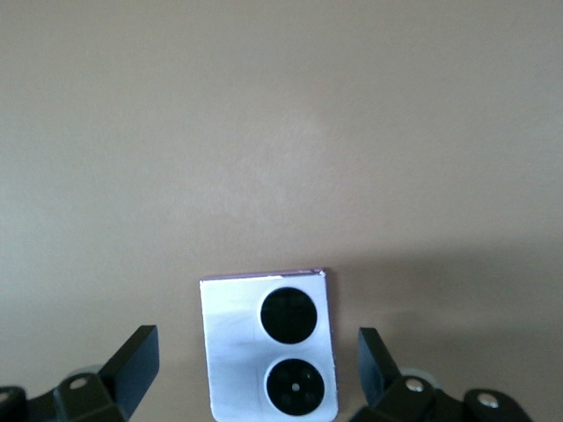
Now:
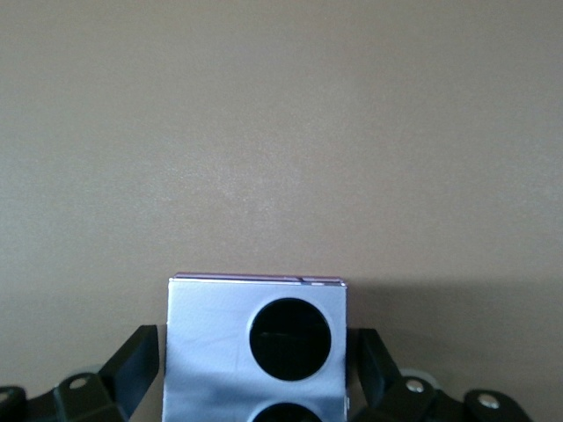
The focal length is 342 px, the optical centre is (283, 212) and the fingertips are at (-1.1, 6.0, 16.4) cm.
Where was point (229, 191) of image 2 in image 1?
[232, 208]
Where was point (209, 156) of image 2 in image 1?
[212, 181]
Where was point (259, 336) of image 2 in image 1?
[267, 314]
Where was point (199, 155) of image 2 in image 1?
[200, 180]
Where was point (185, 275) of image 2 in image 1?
[210, 278]
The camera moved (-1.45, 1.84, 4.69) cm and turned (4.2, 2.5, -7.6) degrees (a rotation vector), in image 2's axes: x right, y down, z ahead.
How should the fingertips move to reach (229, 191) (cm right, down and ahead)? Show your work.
In image 1: (232, 208)
Lens distortion: small
With the camera's turn undone = (232, 208) rotated by (-4.2, -2.5, 7.6) degrees = (216, 225)
Disparity in y = 225 - 191 = 34 px
Pixels from centre = 225 - 212 = 13 px
Depth = (focal length × move down - pixels from centre × move ahead) / disparity = (342 × 1.84 - 13 × 4.69) / 34 = (629.28 - 60.97) / 34 = 568.31 / 34 = 16.7 cm
Right of the camera = (x - centre x) × depth / focal length = (229 - 283) × 16.7 / 342 = -2.6 cm
Down from the camera = (y - centre y) × depth / focal length = (191 - 212) × 16.7 / 342 = -1.0 cm
From the fingertips = (right, down, depth) - fingertips = (-2.6, -1.0, 16.7) - (-1.1, 6.0, 16.4) = (-1.5, -7.0, 0.3) cm
If I closed now, would that point be between the fingertips? no
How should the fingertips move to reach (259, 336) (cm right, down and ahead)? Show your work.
In image 1: (267, 314)
Lens distortion: small
With the camera's turn undone = (267, 314) rotated by (-4.2, -2.5, 7.6) degrees = (236, 338)
Disparity in x = 236 - 259 = -23 px
Pixels from centre = 236 - 283 = -47 px
Depth = (focal length × move right - pixels from centre × move ahead) / disparity = (342 × (-1.45) - (-47) × 4.69) / (-23) = (-495.9 - (-220.43)) / (-23) = -275.47 / (-23) = 12.0 cm
Right of the camera = (x - centre x) × depth / focal length = (259 - 283) × 12.0 / 342 = -0.8 cm
Down from the camera = (y - centre y) × depth / focal length = (336 - 212) × 12.0 / 342 = 4.4 cm
From the fingertips = (right, down, depth) - fingertips = (-0.8, 4.4, 12.0) - (-1.1, 6.0, 16.4) = (0.3, -1.6, -4.4) cm
If I closed now, would that point be between the fingertips? no
